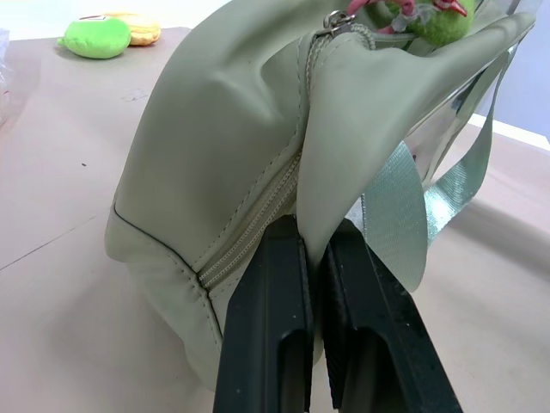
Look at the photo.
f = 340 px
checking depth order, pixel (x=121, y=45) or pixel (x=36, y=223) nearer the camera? pixel (x=36, y=223)
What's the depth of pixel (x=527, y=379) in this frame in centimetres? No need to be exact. 20
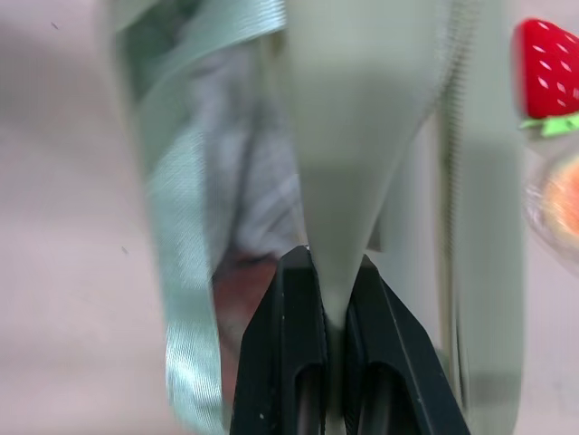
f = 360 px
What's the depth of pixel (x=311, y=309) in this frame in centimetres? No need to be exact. 6
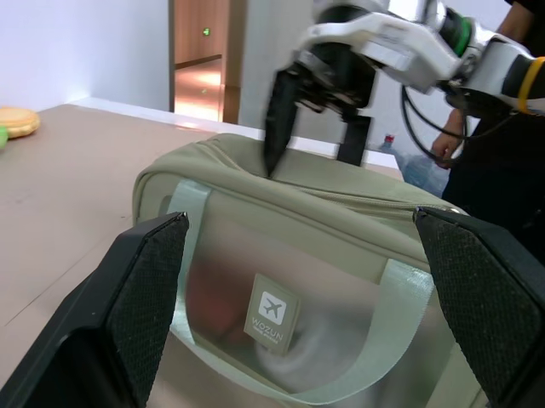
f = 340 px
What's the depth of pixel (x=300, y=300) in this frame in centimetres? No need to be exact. 20
